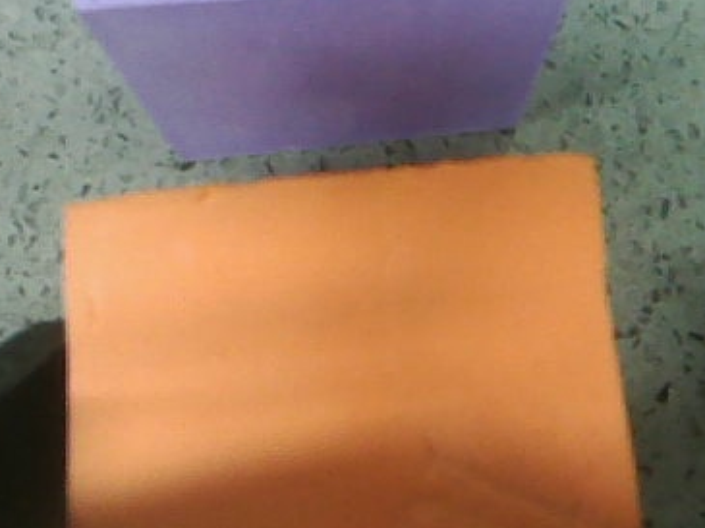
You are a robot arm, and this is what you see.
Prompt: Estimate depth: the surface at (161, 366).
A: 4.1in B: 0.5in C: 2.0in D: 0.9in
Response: A: 4.1in

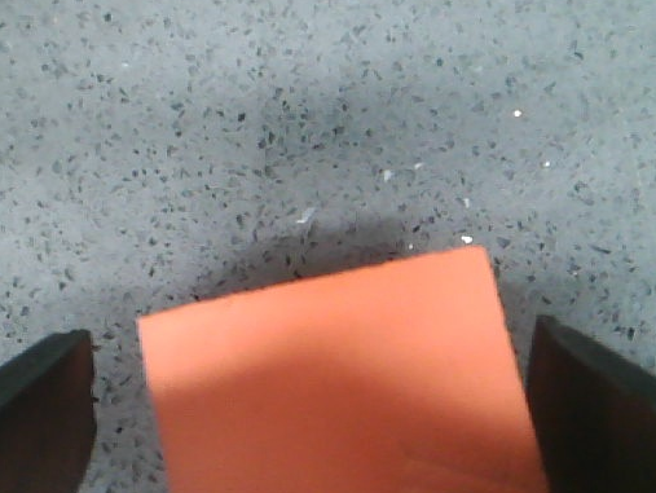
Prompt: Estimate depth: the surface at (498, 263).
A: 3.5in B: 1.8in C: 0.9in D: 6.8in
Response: D: 6.8in

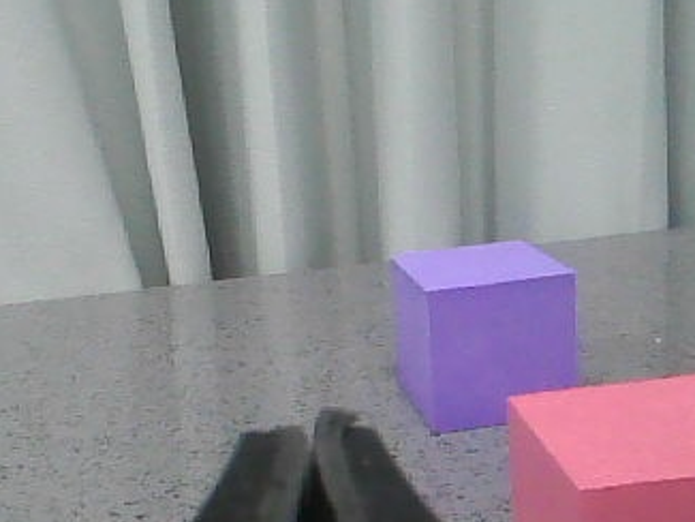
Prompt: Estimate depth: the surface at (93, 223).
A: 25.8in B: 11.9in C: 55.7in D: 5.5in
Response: A: 25.8in

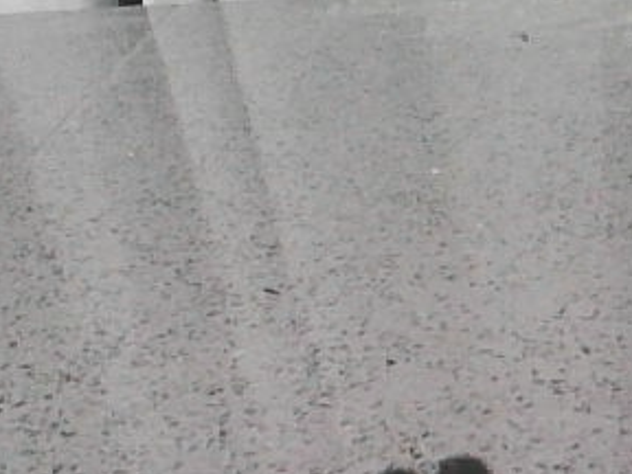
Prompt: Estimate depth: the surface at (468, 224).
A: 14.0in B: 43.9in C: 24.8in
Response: A: 14.0in

